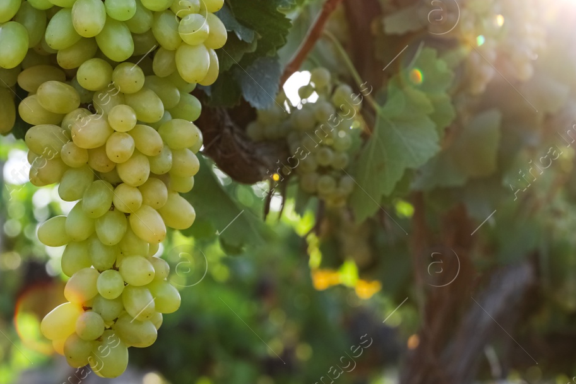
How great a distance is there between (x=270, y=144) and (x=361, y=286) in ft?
3.58

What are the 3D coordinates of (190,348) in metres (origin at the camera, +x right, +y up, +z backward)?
(-0.60, -0.96, -4.94)

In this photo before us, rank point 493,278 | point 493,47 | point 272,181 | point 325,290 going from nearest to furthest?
point 272,181 → point 493,47 → point 493,278 → point 325,290

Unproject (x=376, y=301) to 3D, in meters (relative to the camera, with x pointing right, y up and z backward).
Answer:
(0.53, -0.65, -4.70)

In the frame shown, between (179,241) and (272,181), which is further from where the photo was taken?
(179,241)

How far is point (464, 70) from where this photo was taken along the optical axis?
103 cm

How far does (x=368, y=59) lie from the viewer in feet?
3.33

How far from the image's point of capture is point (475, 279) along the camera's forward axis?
1.51m

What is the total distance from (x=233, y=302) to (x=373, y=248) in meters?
3.02

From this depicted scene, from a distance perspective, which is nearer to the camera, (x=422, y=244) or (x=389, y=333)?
(x=422, y=244)

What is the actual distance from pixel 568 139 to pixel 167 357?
12.5ft

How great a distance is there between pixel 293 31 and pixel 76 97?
44 cm

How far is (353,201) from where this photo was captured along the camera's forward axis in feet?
3.03

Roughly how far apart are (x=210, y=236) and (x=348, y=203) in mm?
176

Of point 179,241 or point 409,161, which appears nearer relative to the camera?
point 409,161

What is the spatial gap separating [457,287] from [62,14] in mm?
1113

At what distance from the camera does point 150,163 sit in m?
0.54

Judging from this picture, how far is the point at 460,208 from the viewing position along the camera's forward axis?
4.45 feet

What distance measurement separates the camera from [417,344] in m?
1.44

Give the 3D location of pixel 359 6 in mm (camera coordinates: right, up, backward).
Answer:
(91, 238, -989)

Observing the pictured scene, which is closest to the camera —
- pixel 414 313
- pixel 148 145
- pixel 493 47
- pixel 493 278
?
pixel 148 145

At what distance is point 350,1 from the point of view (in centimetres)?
98

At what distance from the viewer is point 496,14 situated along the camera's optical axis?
3.29ft
